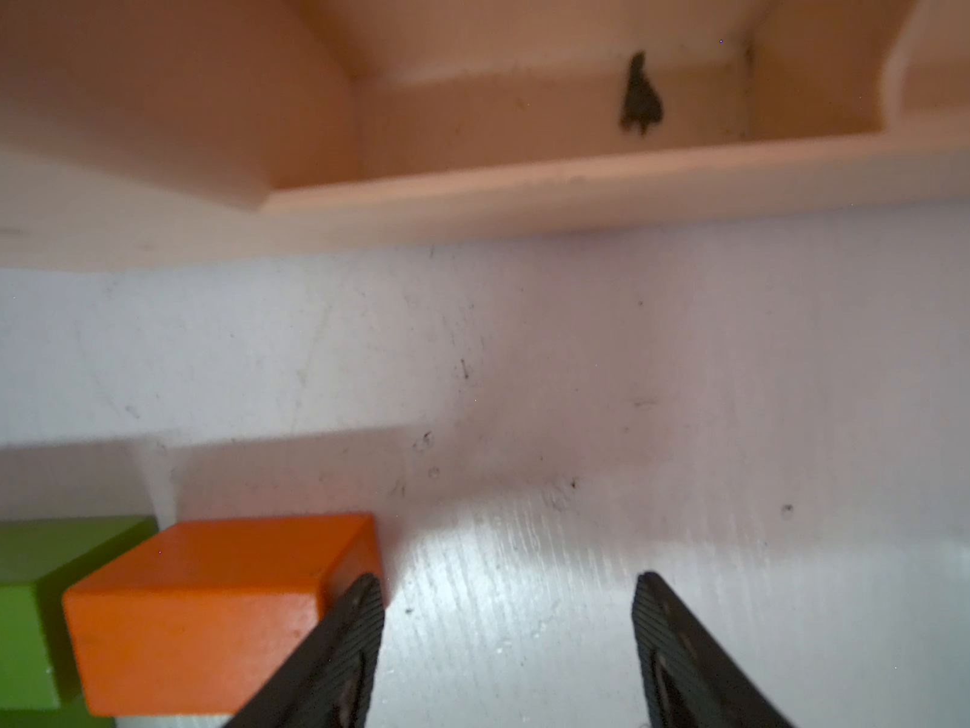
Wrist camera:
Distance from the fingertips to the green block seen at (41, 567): 4 inches.
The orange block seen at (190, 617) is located 3 inches from the end effector's fingertips.
